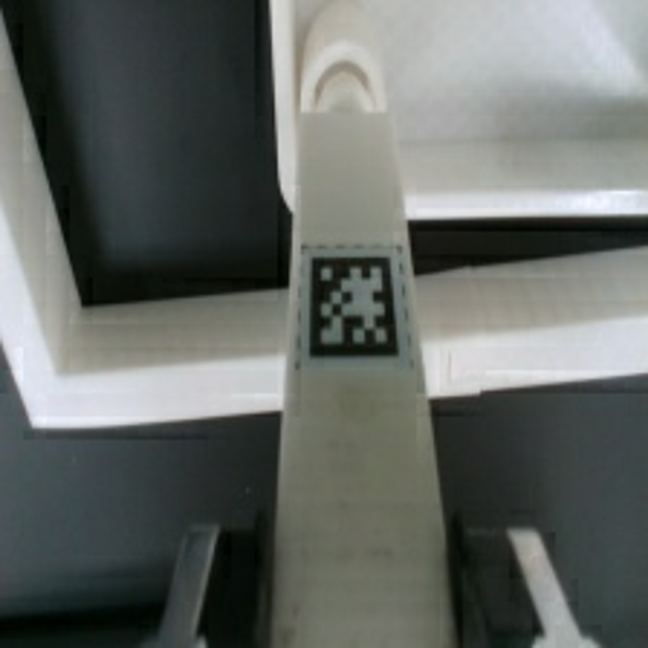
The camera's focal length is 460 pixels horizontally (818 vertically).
[request] Is pixel <308, 556> nearer the camera than pixel <580, 426>, or is it the reverse?
[A] pixel <580, 426>
[B] pixel <308, 556>
[reply] B
[request] what is distance between pixel <600, 530> and pixel <611, 157>
[A] 17.7 centimeters
[B] 10.9 centimeters
[reply] A
[request] How far away does pixel <73, 276> sit from the point where this was shot?
[A] 48.8 centimeters
[B] 23.5 centimeters
[reply] B
[request] Of the two, pixel <186, 96> and pixel <600, 530>, which is closest to the camera?
[A] pixel <186, 96>
[B] pixel <600, 530>
[reply] A
[request] How far does the camera sit from pixel <611, 157>?
[A] 82.2 centimeters
[B] 10.2 centimeters
[C] 41.0 centimeters
[D] 20.4 centimeters
[reply] D
[request] Quick one: depth of pixel <530, 221>?
[A] 22.6 centimeters
[B] 11.6 centimeters
[reply] A
[request] Taking depth into account, what's the distance between pixel <580, 426> and pixel <186, 96>?
[A] 71.3 centimeters
[B] 121.3 centimeters
[C] 24.7 centimeters
[D] 42.0 centimeters
[reply] C
